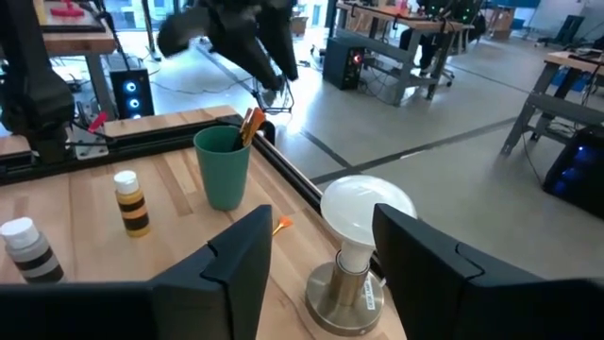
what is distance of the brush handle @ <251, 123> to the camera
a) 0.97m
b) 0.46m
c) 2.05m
b
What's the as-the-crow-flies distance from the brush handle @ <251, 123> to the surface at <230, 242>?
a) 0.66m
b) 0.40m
b
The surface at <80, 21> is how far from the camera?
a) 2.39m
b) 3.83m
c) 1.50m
c
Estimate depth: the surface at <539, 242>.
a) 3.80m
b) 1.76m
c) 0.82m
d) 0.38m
b
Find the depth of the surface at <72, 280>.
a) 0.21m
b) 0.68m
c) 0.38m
c
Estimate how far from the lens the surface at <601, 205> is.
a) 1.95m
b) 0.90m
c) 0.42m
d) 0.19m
a
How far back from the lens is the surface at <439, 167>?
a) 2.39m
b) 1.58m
a
